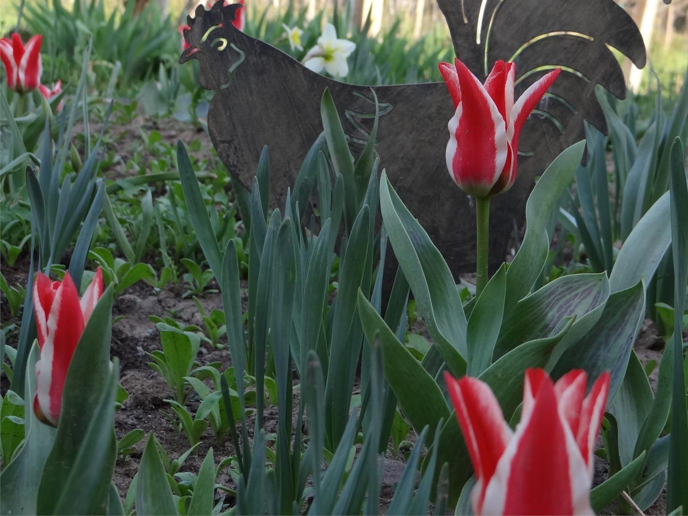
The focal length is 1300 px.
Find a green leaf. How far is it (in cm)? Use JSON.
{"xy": [426, 279], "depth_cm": 69.7}
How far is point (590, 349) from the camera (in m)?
0.665
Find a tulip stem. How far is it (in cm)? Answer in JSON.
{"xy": [481, 244], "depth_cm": 71.5}
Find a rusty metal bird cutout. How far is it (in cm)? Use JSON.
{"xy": [490, 16], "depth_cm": 102.2}
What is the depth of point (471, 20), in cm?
99.8
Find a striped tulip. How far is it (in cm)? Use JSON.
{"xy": [58, 336], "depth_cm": 56.3}
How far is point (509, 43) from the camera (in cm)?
102.6
